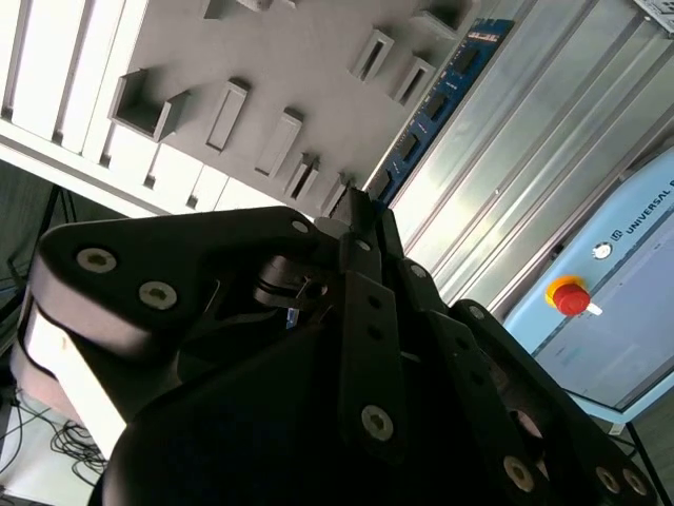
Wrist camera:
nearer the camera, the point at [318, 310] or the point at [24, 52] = the point at [318, 310]
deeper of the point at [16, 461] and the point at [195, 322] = the point at [16, 461]
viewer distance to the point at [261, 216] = 112 mm
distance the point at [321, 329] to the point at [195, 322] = 27 mm
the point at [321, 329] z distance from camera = 90 mm
